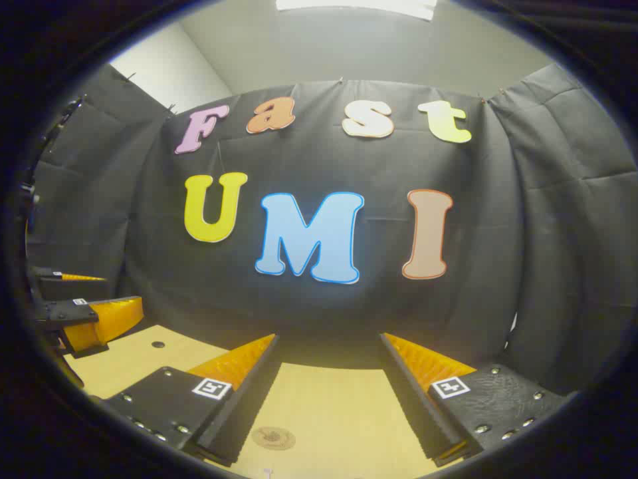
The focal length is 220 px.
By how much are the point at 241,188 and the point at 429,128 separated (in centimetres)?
76.3

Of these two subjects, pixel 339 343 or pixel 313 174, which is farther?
pixel 313 174

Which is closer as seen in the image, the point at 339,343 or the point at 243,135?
the point at 339,343

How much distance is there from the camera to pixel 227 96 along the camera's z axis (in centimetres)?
81.4

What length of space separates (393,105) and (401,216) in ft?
1.856

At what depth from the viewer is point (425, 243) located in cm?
60.4

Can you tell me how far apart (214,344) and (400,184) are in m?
0.948

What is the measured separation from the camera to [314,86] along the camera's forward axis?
30.24 inches

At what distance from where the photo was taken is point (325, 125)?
70.9 cm

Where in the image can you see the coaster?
(272, 438)

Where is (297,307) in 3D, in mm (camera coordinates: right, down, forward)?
(-71, 243, 647)

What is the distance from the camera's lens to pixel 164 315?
0.691 metres

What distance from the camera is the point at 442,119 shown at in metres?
0.648

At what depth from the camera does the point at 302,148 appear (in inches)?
27.96

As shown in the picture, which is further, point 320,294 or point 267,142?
point 267,142

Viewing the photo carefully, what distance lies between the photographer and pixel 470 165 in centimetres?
59.7

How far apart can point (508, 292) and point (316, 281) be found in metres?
0.691

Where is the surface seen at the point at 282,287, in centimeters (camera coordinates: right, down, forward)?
(-11.7, 17.1, 66.0)
